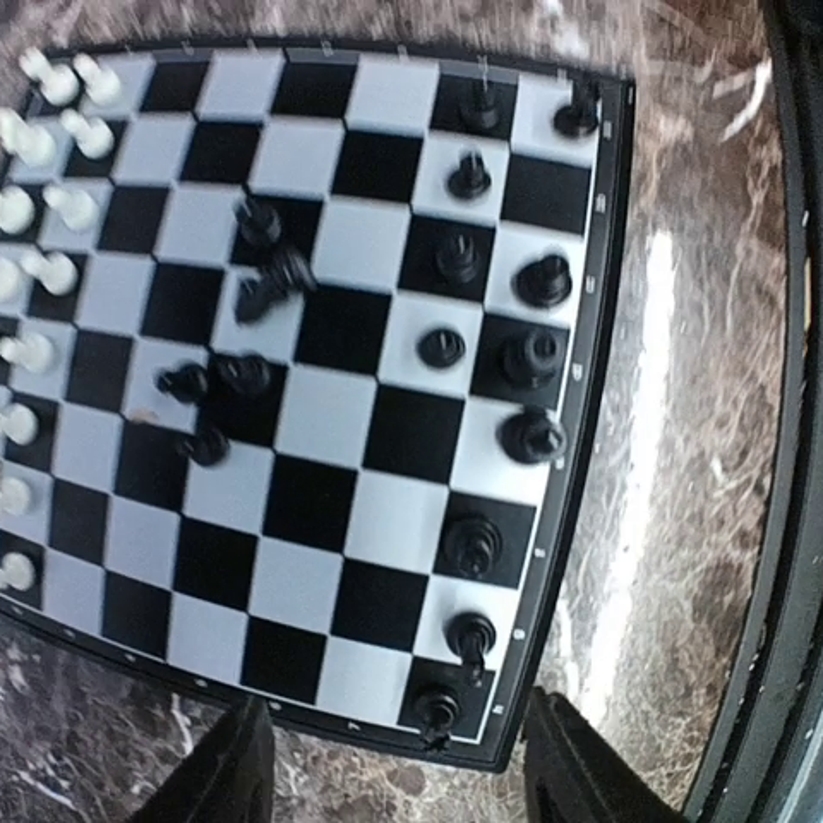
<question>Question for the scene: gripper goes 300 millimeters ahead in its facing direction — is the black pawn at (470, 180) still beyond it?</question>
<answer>no</answer>
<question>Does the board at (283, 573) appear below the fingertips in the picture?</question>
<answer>no</answer>
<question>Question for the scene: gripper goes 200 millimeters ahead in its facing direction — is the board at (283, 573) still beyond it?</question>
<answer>no</answer>
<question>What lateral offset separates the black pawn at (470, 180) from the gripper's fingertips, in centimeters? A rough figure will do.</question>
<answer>right 3 centimeters</answer>
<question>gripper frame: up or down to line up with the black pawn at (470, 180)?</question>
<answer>up</answer>
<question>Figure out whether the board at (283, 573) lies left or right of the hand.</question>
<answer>left</answer>
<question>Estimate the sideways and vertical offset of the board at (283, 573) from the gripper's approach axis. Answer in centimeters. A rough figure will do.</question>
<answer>left 4 centimeters, then down 5 centimeters</answer>
